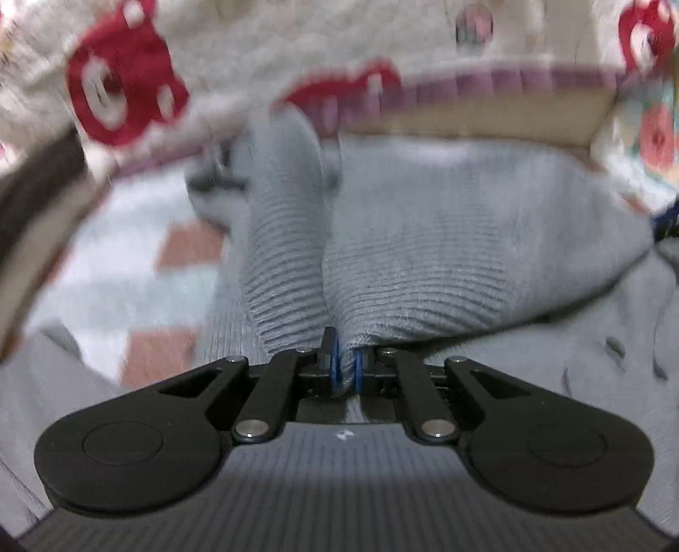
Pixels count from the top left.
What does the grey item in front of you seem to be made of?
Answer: It seems to be made of soft knitted fabric with ribbed sections.
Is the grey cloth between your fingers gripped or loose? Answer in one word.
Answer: Gripped
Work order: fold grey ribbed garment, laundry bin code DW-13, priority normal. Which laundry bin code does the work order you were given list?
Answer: DW-13
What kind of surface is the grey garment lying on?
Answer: It is lying on soft bedding with a pale and orange-brown checked pattern.
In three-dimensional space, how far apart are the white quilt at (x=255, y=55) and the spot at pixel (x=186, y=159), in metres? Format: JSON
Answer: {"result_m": 0.180}
